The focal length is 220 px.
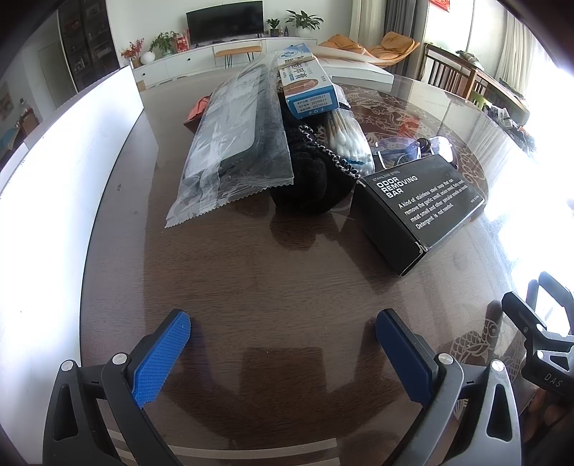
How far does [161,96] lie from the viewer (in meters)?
0.32

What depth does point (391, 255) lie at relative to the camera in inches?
4.85

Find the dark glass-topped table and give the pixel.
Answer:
(251, 287)

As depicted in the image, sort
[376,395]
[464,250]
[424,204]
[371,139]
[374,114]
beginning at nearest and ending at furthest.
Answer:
[376,395] → [424,204] → [464,250] → [371,139] → [374,114]

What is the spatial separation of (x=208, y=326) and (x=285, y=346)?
0.04m

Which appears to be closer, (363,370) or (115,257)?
(363,370)

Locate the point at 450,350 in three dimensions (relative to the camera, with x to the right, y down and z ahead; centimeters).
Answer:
(10.9, 6.6, 9.9)

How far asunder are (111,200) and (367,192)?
225 millimetres

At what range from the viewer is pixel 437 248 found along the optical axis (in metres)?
0.14

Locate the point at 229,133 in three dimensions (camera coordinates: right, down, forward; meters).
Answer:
(-0.040, -0.090, 0.153)

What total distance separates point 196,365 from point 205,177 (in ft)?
0.40

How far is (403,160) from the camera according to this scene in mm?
175

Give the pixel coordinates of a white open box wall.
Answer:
[72, 179]

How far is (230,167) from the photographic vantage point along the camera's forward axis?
14.0 centimetres

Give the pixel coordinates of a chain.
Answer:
[339,159]

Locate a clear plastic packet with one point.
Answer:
(233,143)

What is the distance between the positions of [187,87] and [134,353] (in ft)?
1.54

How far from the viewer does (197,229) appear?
147 millimetres

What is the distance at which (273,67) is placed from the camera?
17.4 cm

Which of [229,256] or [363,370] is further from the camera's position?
[229,256]

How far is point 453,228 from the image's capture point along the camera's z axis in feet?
0.34
